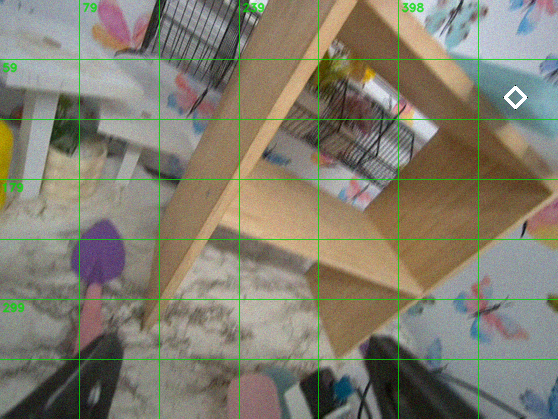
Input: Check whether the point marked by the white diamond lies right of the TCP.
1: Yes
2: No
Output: 1
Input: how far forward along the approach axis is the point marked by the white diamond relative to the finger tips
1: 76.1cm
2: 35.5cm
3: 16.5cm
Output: 3
